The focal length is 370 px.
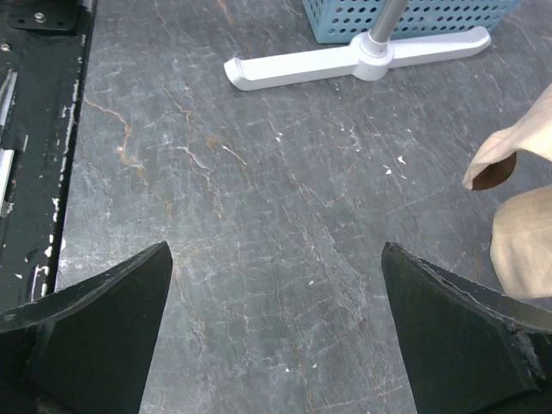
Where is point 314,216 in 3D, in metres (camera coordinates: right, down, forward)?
(0.039, 0.010, 0.381)

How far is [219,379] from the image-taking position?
30.5 centimetres

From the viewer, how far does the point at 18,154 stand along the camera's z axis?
1.191 feet

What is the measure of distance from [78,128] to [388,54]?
1.199 ft

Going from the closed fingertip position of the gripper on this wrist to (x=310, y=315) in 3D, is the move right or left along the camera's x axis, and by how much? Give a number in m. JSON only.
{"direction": "right", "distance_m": 0.031}

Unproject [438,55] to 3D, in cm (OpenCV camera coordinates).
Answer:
(21.8, -20.3, 49.4)

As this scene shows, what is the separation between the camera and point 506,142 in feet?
0.82

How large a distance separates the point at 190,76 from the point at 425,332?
0.41m

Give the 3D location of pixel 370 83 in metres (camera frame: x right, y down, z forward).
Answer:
(0.120, -0.157, 0.472)

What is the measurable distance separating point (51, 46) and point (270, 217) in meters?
0.32

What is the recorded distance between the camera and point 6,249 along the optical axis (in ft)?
1.06

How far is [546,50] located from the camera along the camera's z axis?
1.820 ft

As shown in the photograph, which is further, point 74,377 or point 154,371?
point 154,371

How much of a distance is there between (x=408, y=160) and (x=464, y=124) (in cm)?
10.6

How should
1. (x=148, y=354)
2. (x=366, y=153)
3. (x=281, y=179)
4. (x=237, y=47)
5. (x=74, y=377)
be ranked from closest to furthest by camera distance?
(x=74, y=377)
(x=148, y=354)
(x=281, y=179)
(x=366, y=153)
(x=237, y=47)

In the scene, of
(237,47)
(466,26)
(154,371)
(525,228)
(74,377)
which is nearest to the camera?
(74,377)

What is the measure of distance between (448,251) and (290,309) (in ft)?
0.59

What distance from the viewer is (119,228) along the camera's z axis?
34.7cm

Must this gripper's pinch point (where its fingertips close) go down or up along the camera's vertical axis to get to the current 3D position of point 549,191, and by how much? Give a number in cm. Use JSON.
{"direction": "up", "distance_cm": 2.7}

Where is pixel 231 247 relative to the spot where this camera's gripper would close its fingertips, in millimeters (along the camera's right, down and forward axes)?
(-42, 22, 205)

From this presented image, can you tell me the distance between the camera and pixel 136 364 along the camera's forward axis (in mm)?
113

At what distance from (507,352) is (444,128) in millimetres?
442

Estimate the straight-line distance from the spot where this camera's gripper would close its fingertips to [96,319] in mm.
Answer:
75

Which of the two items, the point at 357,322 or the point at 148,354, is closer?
the point at 148,354

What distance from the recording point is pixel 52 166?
14.30 inches

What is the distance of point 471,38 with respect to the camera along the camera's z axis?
0.50m
